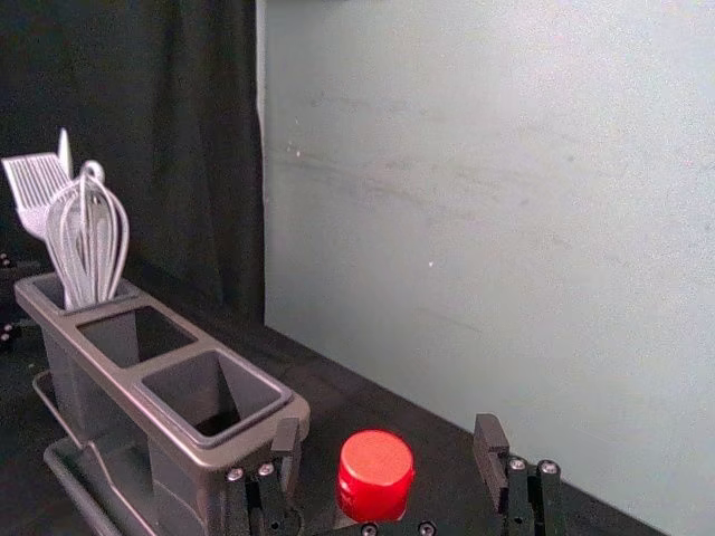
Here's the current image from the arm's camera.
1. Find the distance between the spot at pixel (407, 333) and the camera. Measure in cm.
83.7cm
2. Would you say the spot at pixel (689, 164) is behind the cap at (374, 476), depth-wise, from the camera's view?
Yes
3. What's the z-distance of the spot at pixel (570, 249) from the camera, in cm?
62.4cm
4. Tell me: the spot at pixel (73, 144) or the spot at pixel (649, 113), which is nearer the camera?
The spot at pixel (649, 113)
